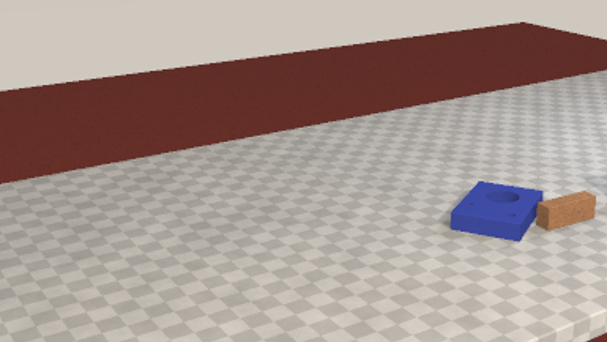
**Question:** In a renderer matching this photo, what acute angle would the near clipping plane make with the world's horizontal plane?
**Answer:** approximately 70°

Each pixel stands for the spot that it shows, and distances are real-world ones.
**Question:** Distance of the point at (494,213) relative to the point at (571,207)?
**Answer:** approximately 10 cm

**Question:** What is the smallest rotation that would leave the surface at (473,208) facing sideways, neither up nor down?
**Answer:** approximately 88°

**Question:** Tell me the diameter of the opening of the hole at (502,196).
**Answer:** approximately 5 cm

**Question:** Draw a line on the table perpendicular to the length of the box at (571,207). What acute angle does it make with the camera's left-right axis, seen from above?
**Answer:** approximately 63°

